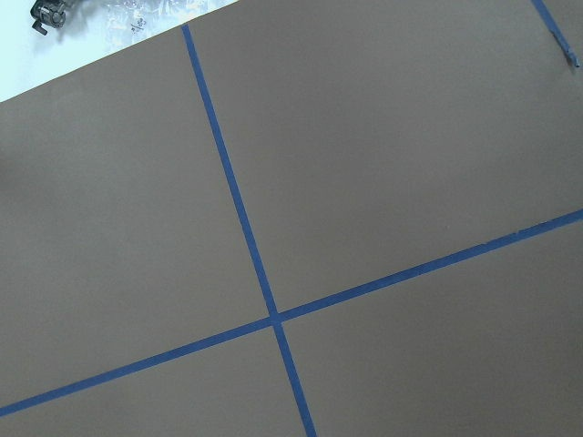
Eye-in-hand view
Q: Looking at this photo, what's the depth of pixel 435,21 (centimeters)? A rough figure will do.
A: 49 cm
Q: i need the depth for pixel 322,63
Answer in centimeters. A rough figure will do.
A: 51 cm
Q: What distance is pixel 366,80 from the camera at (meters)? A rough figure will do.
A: 0.49 m
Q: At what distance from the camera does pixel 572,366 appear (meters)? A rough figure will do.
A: 0.40 m
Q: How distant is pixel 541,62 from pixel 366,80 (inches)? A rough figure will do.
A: 7 in
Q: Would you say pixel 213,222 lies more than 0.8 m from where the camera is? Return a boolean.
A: false
